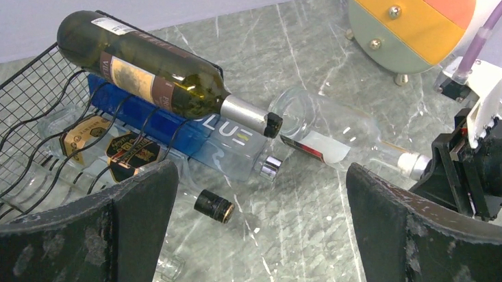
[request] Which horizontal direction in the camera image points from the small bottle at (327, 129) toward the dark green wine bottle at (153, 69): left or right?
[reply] left
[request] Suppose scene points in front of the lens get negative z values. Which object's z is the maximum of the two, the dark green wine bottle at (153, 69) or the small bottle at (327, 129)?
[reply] the dark green wine bottle
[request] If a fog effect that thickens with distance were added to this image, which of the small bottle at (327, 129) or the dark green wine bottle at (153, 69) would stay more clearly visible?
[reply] the dark green wine bottle
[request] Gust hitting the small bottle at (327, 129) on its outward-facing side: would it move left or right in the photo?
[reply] left
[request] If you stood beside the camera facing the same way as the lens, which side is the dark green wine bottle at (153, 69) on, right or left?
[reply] left
